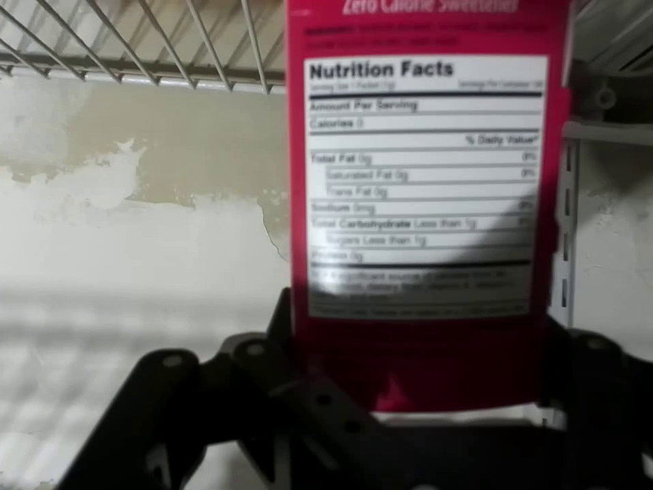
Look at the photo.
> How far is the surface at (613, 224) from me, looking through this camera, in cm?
35.9 cm.
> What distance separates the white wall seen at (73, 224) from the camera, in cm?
35.6 cm.
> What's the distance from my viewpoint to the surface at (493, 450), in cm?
8.9 cm.
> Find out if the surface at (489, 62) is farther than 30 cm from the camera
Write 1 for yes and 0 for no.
0
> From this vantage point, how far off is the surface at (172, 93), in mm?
363 mm.
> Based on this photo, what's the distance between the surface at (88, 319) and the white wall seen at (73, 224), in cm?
7.0 cm.
